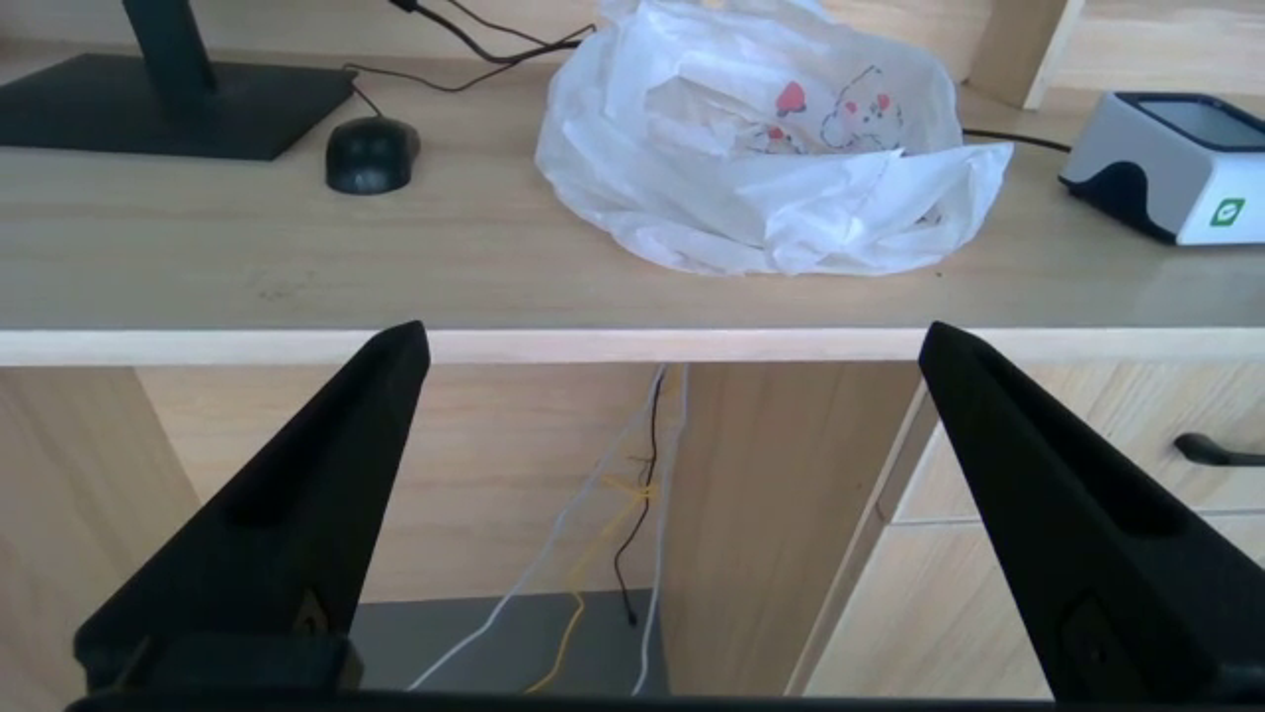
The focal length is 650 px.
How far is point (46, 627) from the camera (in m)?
0.729
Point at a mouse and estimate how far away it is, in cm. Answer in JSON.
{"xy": [370, 153], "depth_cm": 39.8}
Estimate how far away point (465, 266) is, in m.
0.333
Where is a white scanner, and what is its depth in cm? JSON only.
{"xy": [1186, 169], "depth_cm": 39.1}
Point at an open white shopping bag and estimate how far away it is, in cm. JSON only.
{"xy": [761, 129], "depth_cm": 51.6}
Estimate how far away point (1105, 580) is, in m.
0.078
